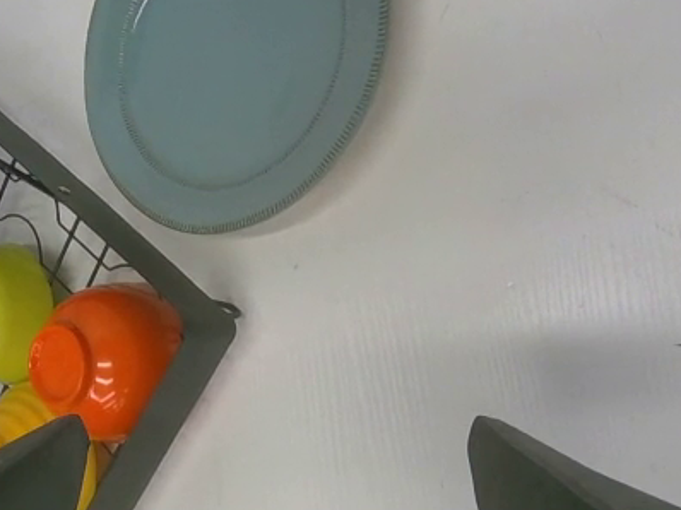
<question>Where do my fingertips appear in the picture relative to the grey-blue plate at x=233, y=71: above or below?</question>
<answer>Below</answer>
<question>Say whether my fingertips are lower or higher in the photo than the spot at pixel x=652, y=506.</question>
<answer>Higher</answer>
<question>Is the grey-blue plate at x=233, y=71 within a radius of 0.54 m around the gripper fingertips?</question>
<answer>Yes</answer>
